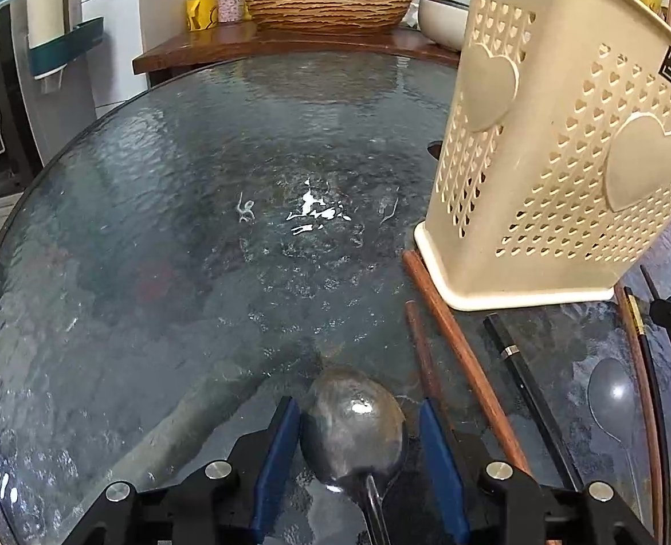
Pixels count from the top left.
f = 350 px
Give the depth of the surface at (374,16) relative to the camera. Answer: From where the picture was taken, the surface at (374,16) is about 58.6 centimetres away.
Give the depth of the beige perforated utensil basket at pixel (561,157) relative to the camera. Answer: From where the picture was taken, the beige perforated utensil basket at pixel (561,157) is about 9.7 centimetres away.
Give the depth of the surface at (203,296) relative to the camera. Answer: From where the picture was taken, the surface at (203,296) is about 16.1 centimetres away.
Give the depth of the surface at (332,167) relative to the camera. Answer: From where the picture was taken, the surface at (332,167) is about 24.3 centimetres away.
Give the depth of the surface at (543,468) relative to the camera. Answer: From where the picture was taken, the surface at (543,468) is about 11.0 centimetres away.
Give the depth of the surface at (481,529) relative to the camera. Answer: From where the picture was taken, the surface at (481,529) is about 5.4 centimetres away.
